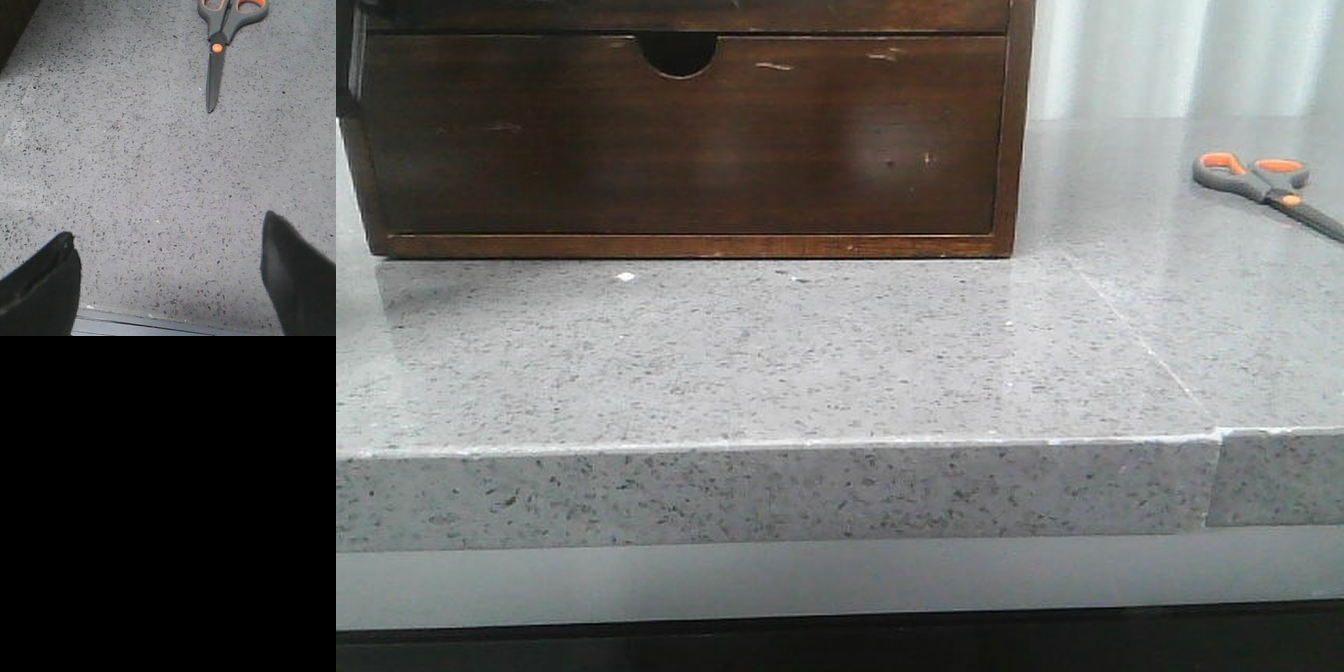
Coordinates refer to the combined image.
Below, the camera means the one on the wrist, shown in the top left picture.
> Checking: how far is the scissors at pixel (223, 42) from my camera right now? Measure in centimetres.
35.2
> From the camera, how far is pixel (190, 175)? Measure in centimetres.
27.9
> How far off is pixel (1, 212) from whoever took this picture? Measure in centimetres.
24.8
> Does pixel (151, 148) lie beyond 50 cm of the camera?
no
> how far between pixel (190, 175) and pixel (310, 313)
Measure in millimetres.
198
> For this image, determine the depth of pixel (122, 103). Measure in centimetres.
30.9
